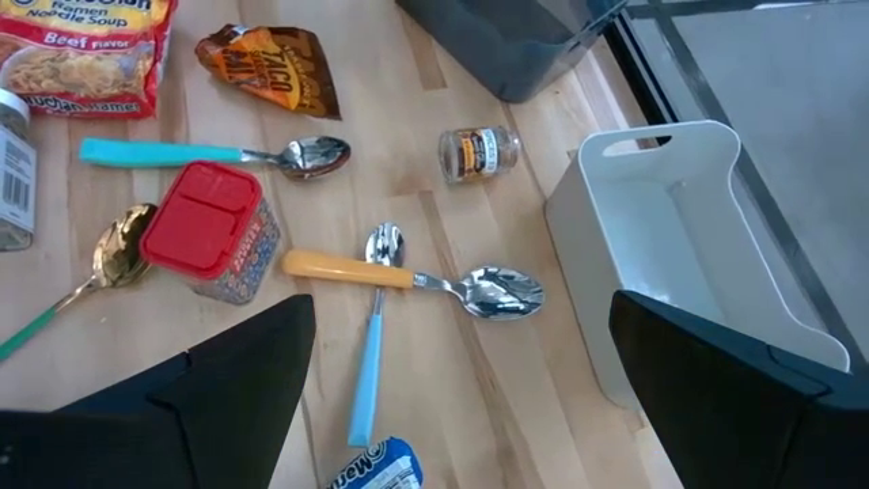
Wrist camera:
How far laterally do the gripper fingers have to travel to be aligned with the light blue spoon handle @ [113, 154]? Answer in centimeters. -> 24.5 centimeters left.
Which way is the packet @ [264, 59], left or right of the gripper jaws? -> Left.
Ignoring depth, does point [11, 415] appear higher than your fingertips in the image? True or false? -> False.
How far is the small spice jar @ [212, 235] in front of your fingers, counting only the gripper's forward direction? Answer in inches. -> 5.2 inches.
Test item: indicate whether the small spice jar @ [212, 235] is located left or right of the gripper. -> Left.
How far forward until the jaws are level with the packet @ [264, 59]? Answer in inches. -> 10.5 inches.
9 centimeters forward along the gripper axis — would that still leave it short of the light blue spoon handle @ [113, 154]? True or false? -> True.
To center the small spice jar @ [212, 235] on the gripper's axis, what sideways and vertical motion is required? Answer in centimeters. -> 13.2 centimeters left, 2.6 centimeters down.
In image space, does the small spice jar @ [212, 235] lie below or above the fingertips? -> Above.
